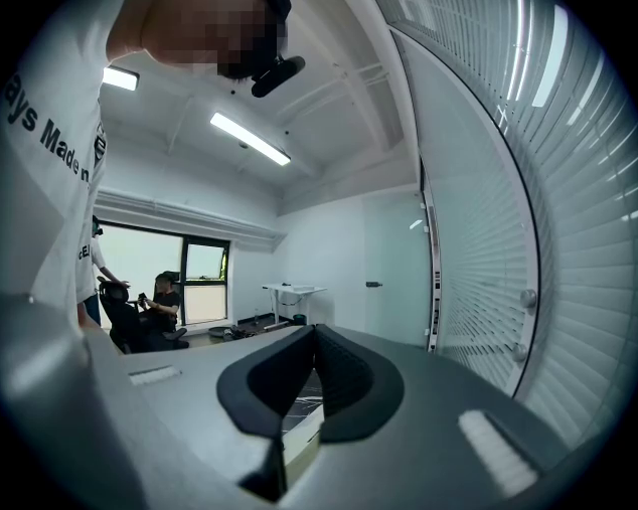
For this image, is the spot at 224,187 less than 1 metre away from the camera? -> No.
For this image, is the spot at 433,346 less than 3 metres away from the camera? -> Yes.
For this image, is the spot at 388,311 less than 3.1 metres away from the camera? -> Yes.
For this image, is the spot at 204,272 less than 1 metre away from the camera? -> No.
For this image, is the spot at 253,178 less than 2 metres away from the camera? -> No.
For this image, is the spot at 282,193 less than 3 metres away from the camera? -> No.
